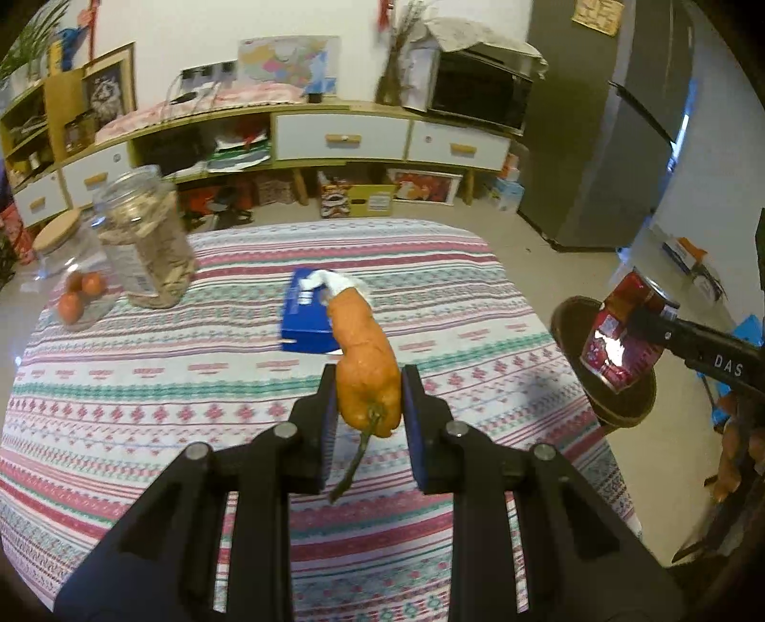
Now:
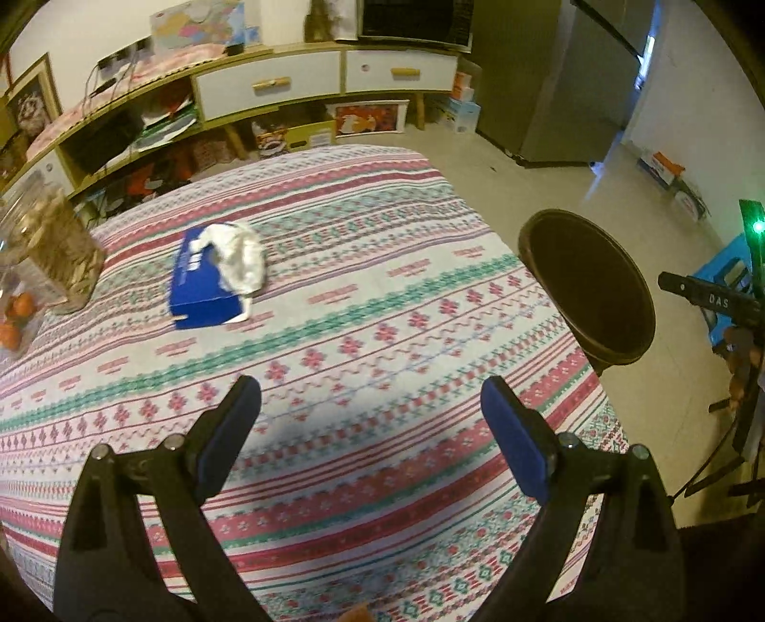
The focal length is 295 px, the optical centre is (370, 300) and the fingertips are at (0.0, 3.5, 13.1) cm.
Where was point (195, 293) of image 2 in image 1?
[305, 324]
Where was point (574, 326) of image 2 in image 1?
[588, 392]
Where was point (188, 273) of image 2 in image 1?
[300, 306]
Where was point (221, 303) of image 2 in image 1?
[326, 336]
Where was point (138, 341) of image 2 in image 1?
[238, 352]
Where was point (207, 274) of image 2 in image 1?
[317, 310]
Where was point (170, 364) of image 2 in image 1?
[272, 378]
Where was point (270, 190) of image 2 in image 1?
[362, 249]
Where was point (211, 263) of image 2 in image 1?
[320, 302]
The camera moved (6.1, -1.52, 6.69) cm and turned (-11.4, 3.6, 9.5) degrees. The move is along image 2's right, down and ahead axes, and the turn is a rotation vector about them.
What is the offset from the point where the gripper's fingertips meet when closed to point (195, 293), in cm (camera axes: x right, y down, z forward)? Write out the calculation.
Match in image 1: (305, 324)
Lens distortion: too large to triangulate
Depth by eye ≈ 20.1 cm
Right of the camera ≈ -13.6 cm
Down from the camera ≈ -0.5 cm
From the fingertips = (right, down, depth) - fingertips = (-13.6, -0.5, 20.1) - (0.0, 3.5, 13.1) = (-13.6, -4.0, 7.0) cm
Between the fingers? no
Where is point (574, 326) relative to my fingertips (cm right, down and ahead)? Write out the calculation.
Match in image 1: (588, 392)
Lens distortion: too large to triangulate
Depth by eye ≈ 25.7 cm
Right of the camera ≈ 21.8 cm
Down from the camera ≈ 2.7 cm
From the fingertips = (right, down, depth) - fingertips = (21.8, 2.7, 25.7) - (0.0, 3.5, 13.1) = (21.8, -0.8, 12.6) cm
Between the fingers? no
